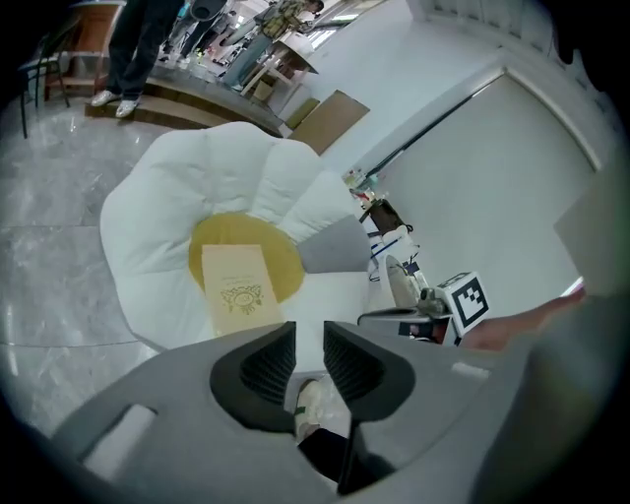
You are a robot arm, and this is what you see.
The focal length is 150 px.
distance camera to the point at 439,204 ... 92.3cm
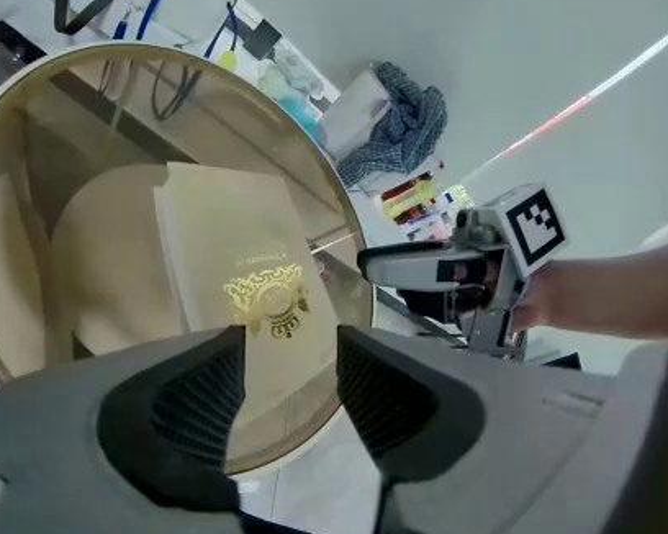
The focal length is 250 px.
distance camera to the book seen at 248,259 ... 22.3cm
